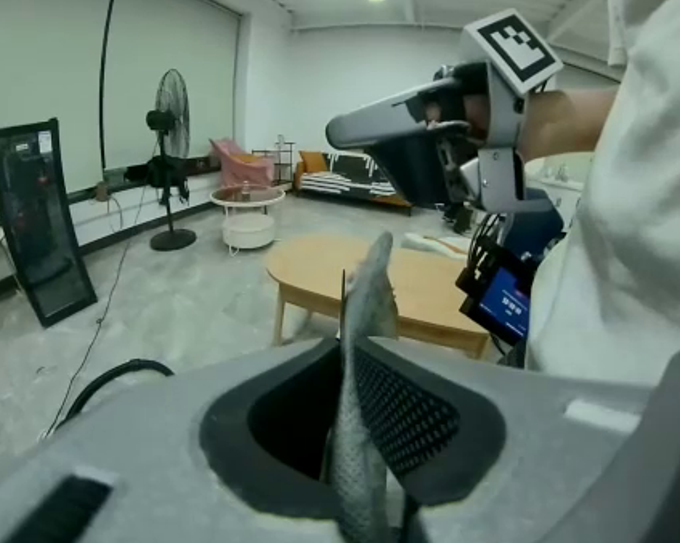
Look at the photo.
Operator: What's the camera depth reading for the spot at x=239, y=15 in feet? Digits only.
Robot: 6.4
Operator: Looking at this photo, what's the depth of the spot at x=199, y=162 in feet? Digits only.
Robot: 8.5
Operator: How far does the spot at x=218, y=122 lie from the point of view of this shot in feet? Digits only.
Robot: 8.4
Operator: Roughly how far is the spot at x=218, y=122 from the spot at x=388, y=32 in the actual scene in feet? Digits only.
Robot: 9.2
Operator: Which is nearer to us in this shot, the spot at x=148, y=197 or the spot at x=430, y=130?
Robot: spot at x=430, y=130
Operator: Let me know the depth of the spot at x=388, y=32. In feet, please. Digits only.
Robot: 7.8
